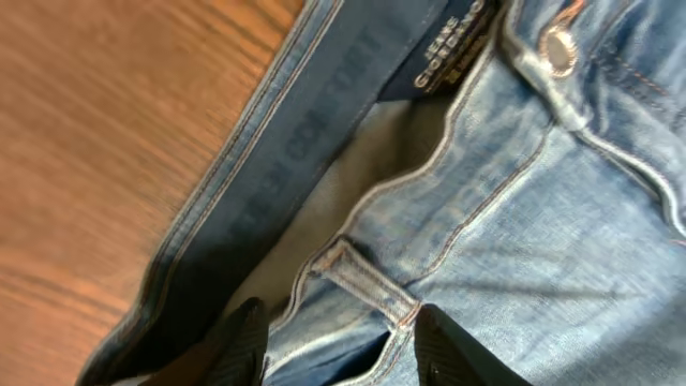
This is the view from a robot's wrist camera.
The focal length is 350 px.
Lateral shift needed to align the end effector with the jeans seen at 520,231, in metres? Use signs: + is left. -0.078
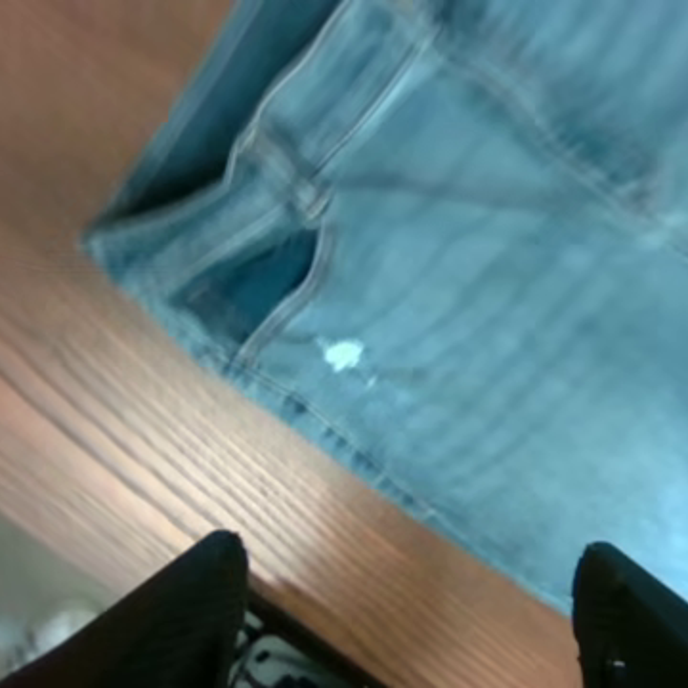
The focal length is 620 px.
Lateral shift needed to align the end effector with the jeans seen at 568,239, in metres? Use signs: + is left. -0.085
